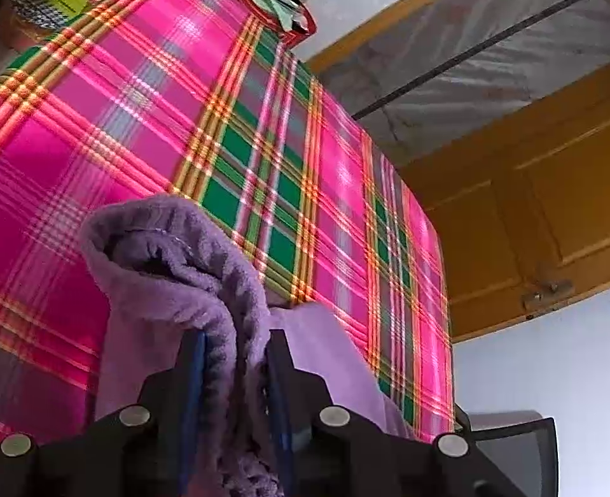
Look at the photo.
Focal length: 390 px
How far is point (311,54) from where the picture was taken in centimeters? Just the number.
132.8
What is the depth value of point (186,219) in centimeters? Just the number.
12.8
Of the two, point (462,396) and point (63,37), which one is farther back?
point (462,396)
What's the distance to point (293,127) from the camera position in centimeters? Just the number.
47.0
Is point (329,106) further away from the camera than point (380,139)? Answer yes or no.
no
